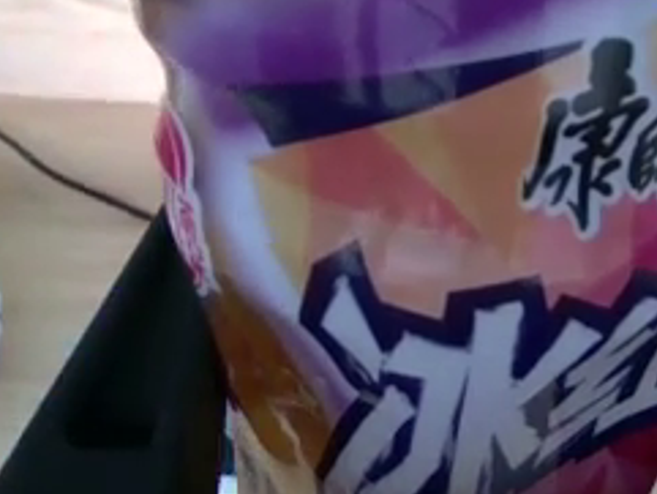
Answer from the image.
Tell me the distance from the viewpoint to the spot at (342,132). Answer in centimeters. Roughly is fine. Spell it out.

seven centimetres

distance from the spot at (622,203) to the spot at (342,132)? Answer in centimeters. Roughly is fine. Spell it out.

two centimetres

Depth to the spot at (622,203), please. Answer in centimeters. Roughly is fine. Spell it out.

seven centimetres

